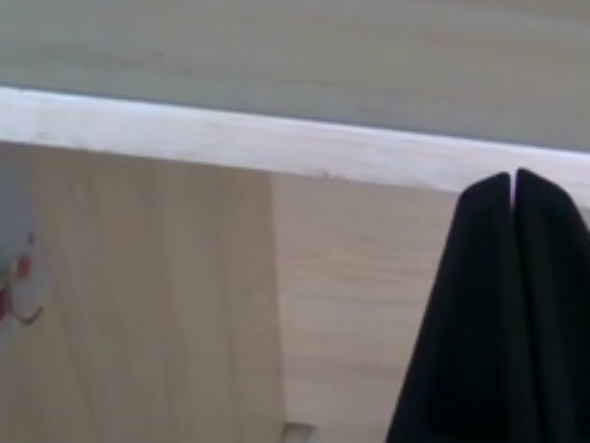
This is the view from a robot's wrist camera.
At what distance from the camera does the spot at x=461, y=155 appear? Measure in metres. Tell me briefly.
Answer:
Around 0.23 metres.
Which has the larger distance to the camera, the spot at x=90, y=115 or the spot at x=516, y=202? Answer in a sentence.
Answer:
The spot at x=90, y=115 sits farther back.
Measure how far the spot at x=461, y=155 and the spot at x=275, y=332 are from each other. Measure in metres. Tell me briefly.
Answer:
About 0.65 metres apart.
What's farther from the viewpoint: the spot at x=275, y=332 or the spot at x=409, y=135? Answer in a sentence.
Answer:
That would be the spot at x=275, y=332.
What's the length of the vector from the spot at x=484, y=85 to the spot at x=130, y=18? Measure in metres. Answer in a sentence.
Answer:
It's about 0.12 metres.
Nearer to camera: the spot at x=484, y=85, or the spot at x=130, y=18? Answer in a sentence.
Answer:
Pretty sure it's the spot at x=484, y=85.
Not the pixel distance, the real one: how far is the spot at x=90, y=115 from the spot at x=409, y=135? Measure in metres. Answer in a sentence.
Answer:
That's roughly 0.09 metres.
